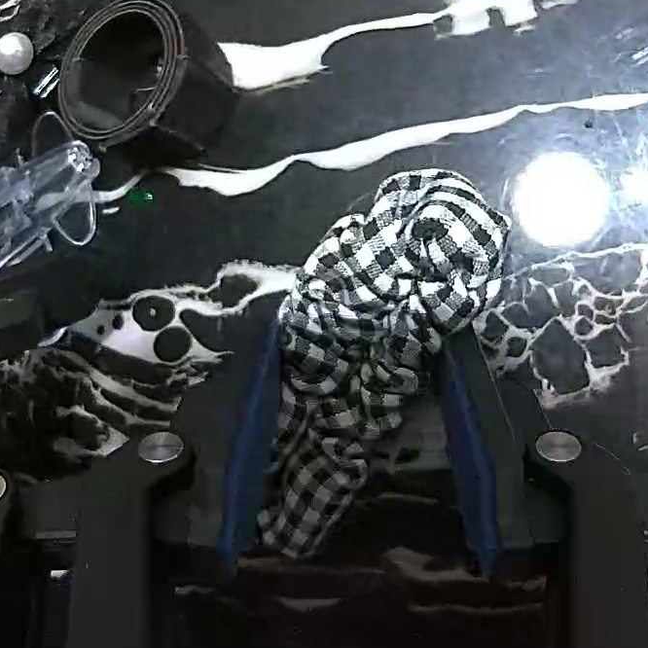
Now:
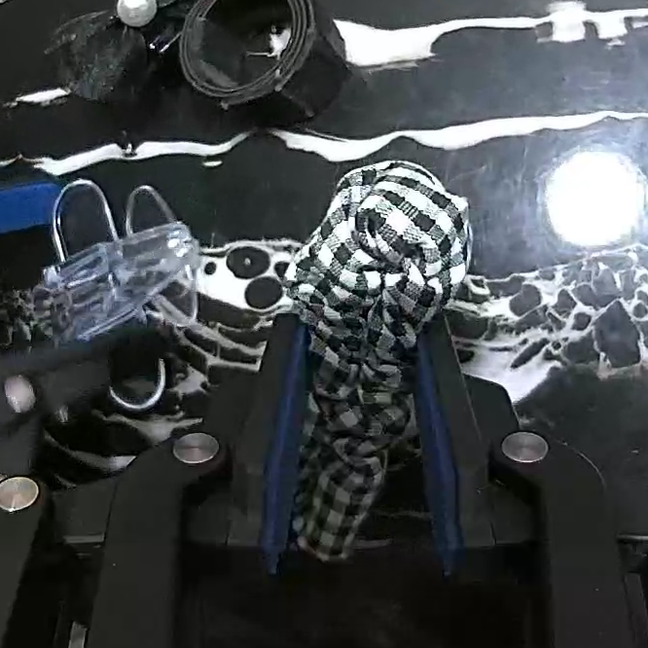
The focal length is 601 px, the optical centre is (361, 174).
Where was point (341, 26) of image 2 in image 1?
[226, 49]
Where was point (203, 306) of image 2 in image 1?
[114, 362]
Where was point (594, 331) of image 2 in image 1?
[531, 356]
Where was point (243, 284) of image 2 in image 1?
[151, 336]
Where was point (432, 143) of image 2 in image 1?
[329, 164]
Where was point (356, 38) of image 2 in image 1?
[243, 59]
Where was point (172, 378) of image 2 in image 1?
[94, 441]
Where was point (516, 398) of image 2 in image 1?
hidden
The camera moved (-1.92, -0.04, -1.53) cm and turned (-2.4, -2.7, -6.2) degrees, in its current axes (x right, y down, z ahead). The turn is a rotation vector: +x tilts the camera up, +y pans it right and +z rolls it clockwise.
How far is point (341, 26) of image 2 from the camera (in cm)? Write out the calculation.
Match in image 1: (226, 49)
Lens distortion: small
With the camera's turn undone = (226, 49) rotated by (2.4, 2.7, 6.2) degrees = (270, 11)
Disparity in x = 270 − 341 = -71 px
Pixels from centre = 270 − 361 = -91 px
Depth = (focal length × move right − pixels from centre × move ahead) / disparity = (601 × (-1.92) − (-91) × (-1.53)) / (-71) = (-1153.92 − 139.23) / (-71) = -1293.15 / (-71) = 18.2 cm
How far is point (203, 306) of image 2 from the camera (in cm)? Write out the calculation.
Match in image 1: (114, 362)
Lens distortion: too large to triangulate
Depth ≈ 17.5 cm
